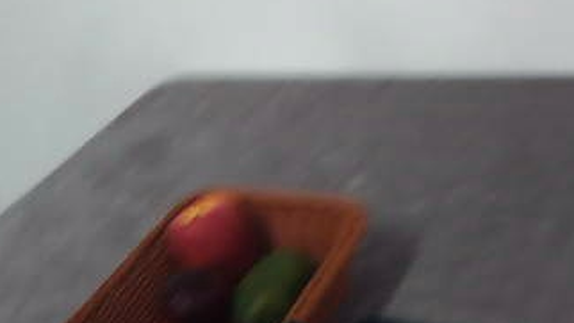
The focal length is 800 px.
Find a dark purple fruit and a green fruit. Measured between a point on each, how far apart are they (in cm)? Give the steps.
Dark purple fruit: pixel (200, 295), depth ≈ 59.7 cm
Green fruit: pixel (266, 293), depth ≈ 58.1 cm
Difference across the image ≈ 4.9 cm
Depth difference = 59.7 − 58.1 = 1.6 cm
Total distance = √(difference across the image² + depth difference²) = √(4.9² + 1.6²) = 5.2 cm
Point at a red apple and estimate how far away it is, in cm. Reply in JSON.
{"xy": [214, 232], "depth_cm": 64.2}
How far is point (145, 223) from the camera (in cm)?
82.7
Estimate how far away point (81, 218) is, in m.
0.876
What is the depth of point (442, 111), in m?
0.824
